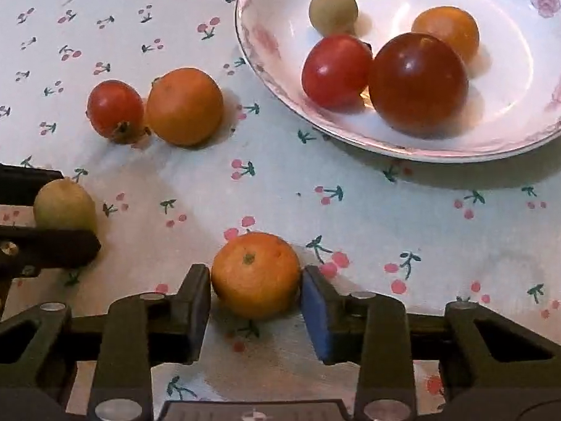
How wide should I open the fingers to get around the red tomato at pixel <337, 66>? ~27 mm
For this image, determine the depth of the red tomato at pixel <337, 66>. ~182 mm
